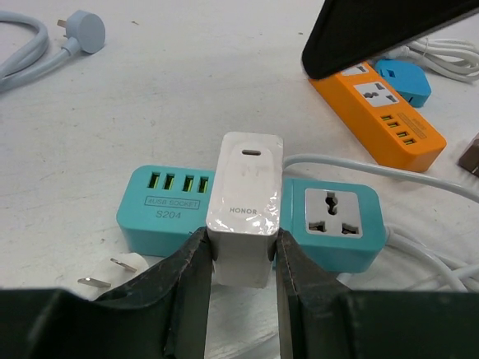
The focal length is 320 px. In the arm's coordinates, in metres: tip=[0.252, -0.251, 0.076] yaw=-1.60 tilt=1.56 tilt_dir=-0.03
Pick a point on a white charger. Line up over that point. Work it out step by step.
White charger: pixel (245, 195)
Going straight down, the gripper lands at: (245, 236)
Offset right in the picture ≈ -0.004 m
Offset up in the picture ≈ 0.004 m
Picture right, in the arm's axes = (cos(yaw), sin(yaw)) = (cos(-1.60), sin(-1.60)) = (-0.029, -1.000)
Picture up, in the arm's axes = (-sin(yaw), cos(yaw)) = (1.000, -0.029)
Move = offset right * picture right + offset up * picture up = -0.004 * (-0.029, -1.000) + 0.004 * (1.000, -0.029) = (0.004, 0.004) m
New position = tip + move = (0.252, -0.251) + (0.004, 0.004) = (0.256, -0.247) m
Distance to move = sqrt(0.004^2 + 0.004^2) = 0.006 m
Lined up already (within 0.02 m)? 0.006 < 0.02, so yes
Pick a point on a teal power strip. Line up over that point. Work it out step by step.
Teal power strip: pixel (333, 218)
Going straight down, the gripper lands at: (245, 236)
Offset right in the picture ≈ 0.055 m
Offset up in the picture ≈ 0.033 m
Picture right, in the arm's axes = (cos(yaw), sin(yaw)) = (cos(-1.60), sin(-1.60)) = (-0.029, -1.000)
Picture up, in the arm's axes = (-sin(yaw), cos(yaw)) = (1.000, -0.029)
Move = offset right * picture right + offset up * picture up = 0.055 * (-0.029, -1.000) + 0.033 * (1.000, -0.029) = (0.031, -0.056) m
New position = tip + move = (0.252, -0.251) + (0.031, -0.056) = (0.283, -0.307) m
Distance to move = sqrt(0.031^2 + (-0.056)^2) = 0.064 m
Lined up already (within 0.02 m)? 0.064 >= 0.02, so no
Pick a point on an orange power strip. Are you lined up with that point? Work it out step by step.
Orange power strip: pixel (399, 139)
Going straight down, the gripper lands at: (245, 236)
Offset right in the picture ≈ 0.130 m
Offset up in the picture ≈ 0.129 m
Picture right, in the arm's axes = (cos(yaw), sin(yaw)) = (cos(-1.60), sin(-1.60)) = (-0.029, -1.000)
Picture up, in the arm's axes = (-sin(yaw), cos(yaw)) = (1.000, -0.029)
Move = offset right * picture right + offset up * picture up = 0.130 * (-0.029, -1.000) + 0.129 * (1.000, -0.029) = (0.125, -0.134) m
New position = tip + move = (0.252, -0.251) + (0.125, -0.134) = (0.377, -0.385) m
Distance to move = sqrt(0.125^2 + (-0.134)^2) = 0.183 m
Lined up (within 0.02 m)? 0.183 >= 0.02, so no
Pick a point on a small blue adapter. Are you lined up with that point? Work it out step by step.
Small blue adapter: pixel (405, 76)
Going straight down, the gripper lands at: (245, 236)
Offset right in the picture ≈ 0.179 m
Offset up in the picture ≈ 0.256 m
Picture right, in the arm's axes = (cos(yaw), sin(yaw)) = (cos(-1.60), sin(-1.60)) = (-0.029, -1.000)
Picture up, in the arm's axes = (-sin(yaw), cos(yaw)) = (1.000, -0.029)
Move = offset right * picture right + offset up * picture up = 0.179 * (-0.029, -1.000) + 0.256 * (1.000, -0.029) = (0.251, -0.186) m
New position = tip + move = (0.252, -0.251) + (0.251, -0.186) = (0.503, -0.437) m
Distance to move = sqrt(0.251^2 + (-0.186)^2) = 0.312 m
Lined up (within 0.02 m)? 0.312 >= 0.02, so no
